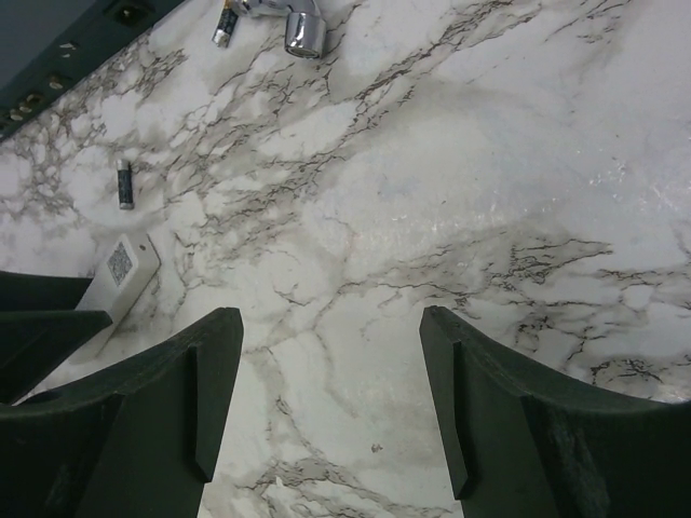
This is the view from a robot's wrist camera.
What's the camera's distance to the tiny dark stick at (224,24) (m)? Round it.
0.28 m from the camera.
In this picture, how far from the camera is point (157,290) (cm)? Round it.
Its depth is about 34 cm.
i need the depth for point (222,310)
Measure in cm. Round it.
That's 14 cm.
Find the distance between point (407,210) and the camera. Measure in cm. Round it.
Point (407,210) sits about 22 cm away.
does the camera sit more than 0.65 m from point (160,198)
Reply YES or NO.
NO
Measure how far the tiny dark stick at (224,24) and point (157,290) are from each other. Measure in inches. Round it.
I get 8 in.
